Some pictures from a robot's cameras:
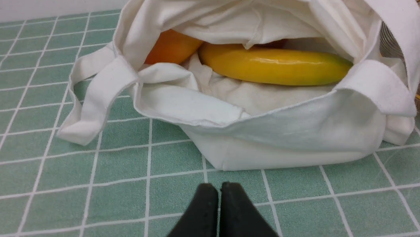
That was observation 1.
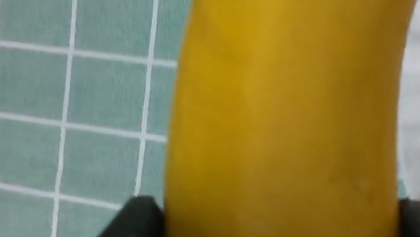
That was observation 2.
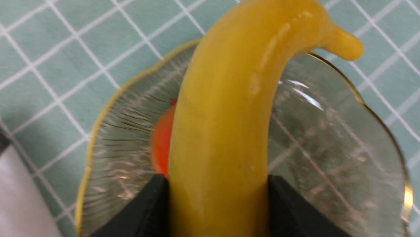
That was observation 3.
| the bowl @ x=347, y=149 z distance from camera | 28.3 cm. |
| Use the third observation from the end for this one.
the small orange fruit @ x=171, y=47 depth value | 33.6 cm. |
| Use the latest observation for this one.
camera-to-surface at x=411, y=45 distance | 31.5 cm. |
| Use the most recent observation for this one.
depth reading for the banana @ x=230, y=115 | 9.6 cm. |
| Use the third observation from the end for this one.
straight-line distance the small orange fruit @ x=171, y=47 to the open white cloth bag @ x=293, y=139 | 15.1 cm. |
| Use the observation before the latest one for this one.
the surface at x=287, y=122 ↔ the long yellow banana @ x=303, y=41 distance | 1.1 cm. |
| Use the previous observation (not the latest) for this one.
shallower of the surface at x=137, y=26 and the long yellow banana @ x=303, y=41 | The long yellow banana @ x=303, y=41. |
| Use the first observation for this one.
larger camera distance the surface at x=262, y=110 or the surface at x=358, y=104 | The surface at x=262, y=110. |
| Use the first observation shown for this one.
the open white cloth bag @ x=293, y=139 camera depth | 24.9 cm. |
